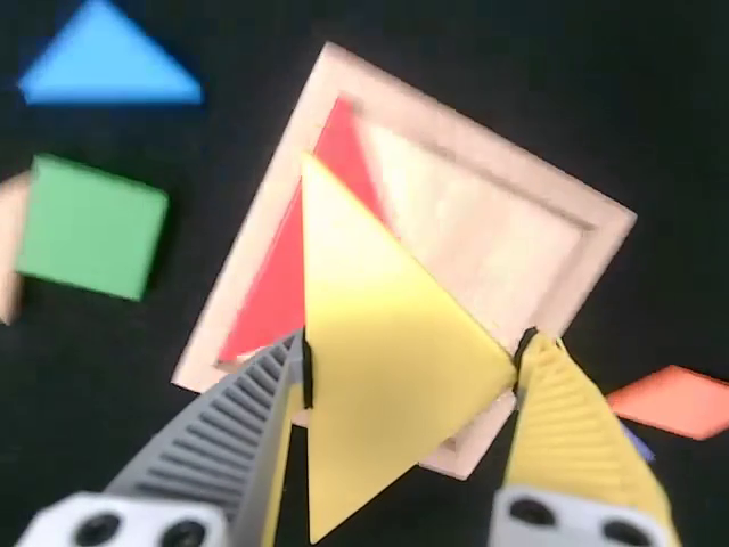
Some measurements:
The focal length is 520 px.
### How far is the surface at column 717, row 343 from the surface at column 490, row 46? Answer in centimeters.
15.2 centimeters

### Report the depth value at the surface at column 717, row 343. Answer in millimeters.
209 millimeters

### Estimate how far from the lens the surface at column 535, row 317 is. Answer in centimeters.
18.9 centimeters

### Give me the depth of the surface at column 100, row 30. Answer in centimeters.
14.2 centimeters

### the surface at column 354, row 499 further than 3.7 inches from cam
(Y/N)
Y

